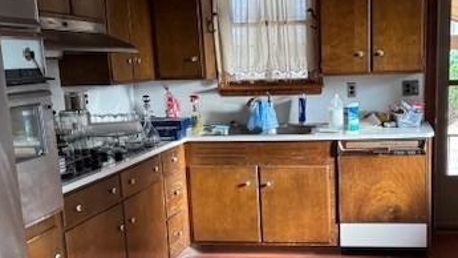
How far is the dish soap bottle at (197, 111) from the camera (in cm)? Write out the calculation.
Opposite edges: (195, 93), (198, 134)
Physical size ≈ 32.5 cm
Apparent size = √((198 - 195)² + (134 - 93)²) = 41 px
Focal length ≈ 590 px
Distance = focal length · physical size / apparent size = 590 · 32.5 / 41 = 467.7 cm
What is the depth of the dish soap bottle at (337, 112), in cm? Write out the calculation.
Opposite edges: (337, 93), (337, 131)
Physical size ≈ 28.0 cm
Apparent size = 131 - 93 = 38 px
Distance = focal length · physical size / apparent size = 590 · 28.0 / 38 = 434.7 cm
